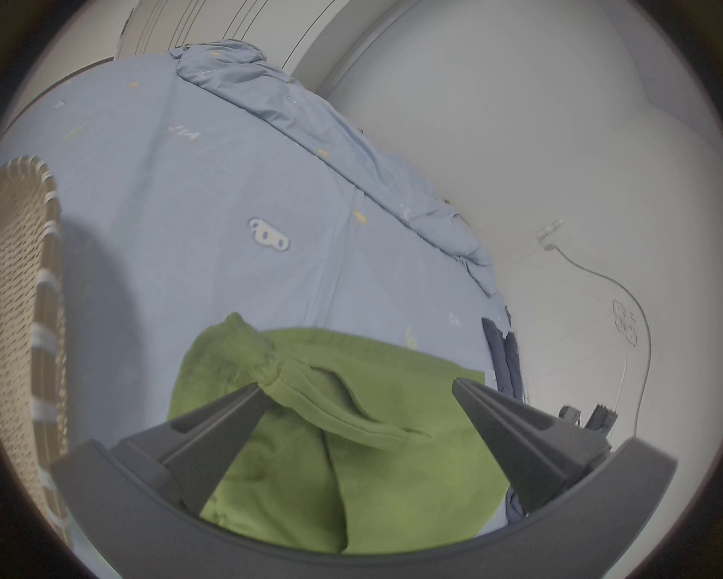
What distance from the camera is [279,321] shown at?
0.163 metres

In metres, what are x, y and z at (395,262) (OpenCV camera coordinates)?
(0.063, -0.048, 0.349)

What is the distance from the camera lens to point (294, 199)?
0.819 ft

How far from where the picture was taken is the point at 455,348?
357mm

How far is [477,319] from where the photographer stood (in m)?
0.534

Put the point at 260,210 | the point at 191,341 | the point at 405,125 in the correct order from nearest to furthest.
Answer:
the point at 191,341, the point at 260,210, the point at 405,125

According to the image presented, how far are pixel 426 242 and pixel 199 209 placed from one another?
1.695 feet

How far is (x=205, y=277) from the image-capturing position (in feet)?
0.437

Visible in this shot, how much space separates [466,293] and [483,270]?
250 mm

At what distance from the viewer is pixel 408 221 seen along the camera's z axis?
1.549 ft

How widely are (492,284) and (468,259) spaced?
0.175m

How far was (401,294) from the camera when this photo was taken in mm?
313

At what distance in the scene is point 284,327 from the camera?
16.3 centimetres

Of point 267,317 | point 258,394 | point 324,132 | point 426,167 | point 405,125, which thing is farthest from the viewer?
point 426,167

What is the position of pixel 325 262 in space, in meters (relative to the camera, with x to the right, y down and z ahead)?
(-0.043, -0.032, 0.233)

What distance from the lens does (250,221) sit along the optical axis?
0.187 meters

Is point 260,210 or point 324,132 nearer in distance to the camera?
point 260,210

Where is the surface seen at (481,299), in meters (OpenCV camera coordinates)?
(0.452, 0.037, 0.661)

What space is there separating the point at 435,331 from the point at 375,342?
6.69 inches

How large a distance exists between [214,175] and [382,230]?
295 mm

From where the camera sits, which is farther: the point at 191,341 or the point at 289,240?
the point at 289,240

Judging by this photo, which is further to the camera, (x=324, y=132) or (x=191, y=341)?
(x=324, y=132)

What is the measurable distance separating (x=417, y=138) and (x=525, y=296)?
120.6 centimetres
